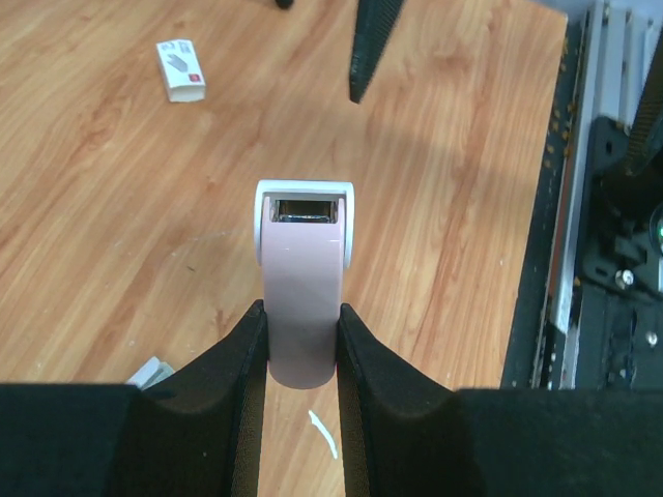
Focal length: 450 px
- From this vantage point, how far off is the surface at column 121, row 172? Report lengths in m. Number only.
= 0.338
- what is distance between the surface at column 313, row 196 and the surface at column 33, row 119
Report lengths in m. Number only.
= 0.331
- Estimate how far from the lens the surface at column 338, row 185 is. Report lengths in m. Number only.
= 0.123
- How far is the surface at column 432, row 158 beyond the surface at column 213, row 363 as seen from the camera? Report lengths in m. Number only.
= 0.322
- Along the viewing direction, how far away is the surface at column 33, row 119? Report lengths in m. Number only.
= 0.341
- What's the 3D distance the surface at column 213, row 363 to the surface at column 432, row 158? Report lengths in m. Number only.
= 0.358
- how far away is the surface at column 313, row 196 from the camera in this shot
Report lengths in m. Number only.
= 0.122
